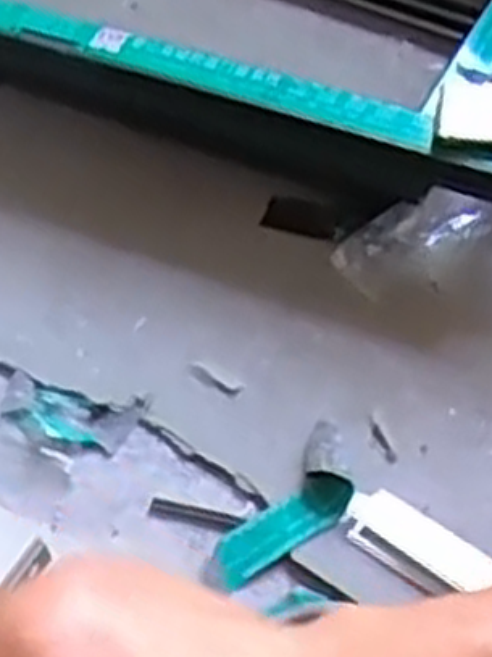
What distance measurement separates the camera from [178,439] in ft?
3.327

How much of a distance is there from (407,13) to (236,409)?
1.860 ft

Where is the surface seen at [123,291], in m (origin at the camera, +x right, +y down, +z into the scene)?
(-0.117, -0.035, 1.106)

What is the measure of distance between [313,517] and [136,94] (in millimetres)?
469

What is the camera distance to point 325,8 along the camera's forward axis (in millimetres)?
1379

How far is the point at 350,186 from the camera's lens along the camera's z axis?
1114mm

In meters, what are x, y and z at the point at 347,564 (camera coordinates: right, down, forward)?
(0.080, 0.187, 0.930)

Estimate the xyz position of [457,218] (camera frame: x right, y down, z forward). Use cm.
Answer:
(20.2, -10.5, 114.0)

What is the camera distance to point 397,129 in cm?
103.1

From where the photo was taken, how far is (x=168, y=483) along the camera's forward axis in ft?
3.241

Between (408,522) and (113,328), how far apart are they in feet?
1.081

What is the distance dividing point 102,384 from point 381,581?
1.010 ft

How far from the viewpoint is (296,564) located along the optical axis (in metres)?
0.932

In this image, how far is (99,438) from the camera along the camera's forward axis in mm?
1019

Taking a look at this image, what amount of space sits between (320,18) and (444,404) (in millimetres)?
559

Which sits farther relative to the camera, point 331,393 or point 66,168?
point 66,168

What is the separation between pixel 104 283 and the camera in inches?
43.94

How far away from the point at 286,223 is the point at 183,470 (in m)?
0.295

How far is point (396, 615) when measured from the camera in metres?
0.317

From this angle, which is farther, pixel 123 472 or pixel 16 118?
pixel 16 118
